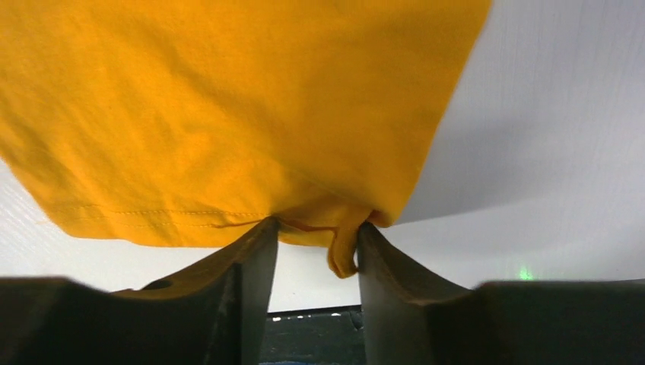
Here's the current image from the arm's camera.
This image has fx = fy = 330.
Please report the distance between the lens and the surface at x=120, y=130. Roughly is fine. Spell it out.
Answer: twelve centimetres
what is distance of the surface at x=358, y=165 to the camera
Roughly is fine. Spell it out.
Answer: twelve centimetres
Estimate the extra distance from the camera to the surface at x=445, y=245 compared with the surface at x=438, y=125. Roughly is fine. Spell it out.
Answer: four centimetres
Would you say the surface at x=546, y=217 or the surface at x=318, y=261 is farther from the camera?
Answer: the surface at x=318, y=261
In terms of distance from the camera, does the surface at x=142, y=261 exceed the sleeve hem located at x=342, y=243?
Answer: yep
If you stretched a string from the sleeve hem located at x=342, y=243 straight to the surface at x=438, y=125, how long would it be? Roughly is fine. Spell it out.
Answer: six centimetres
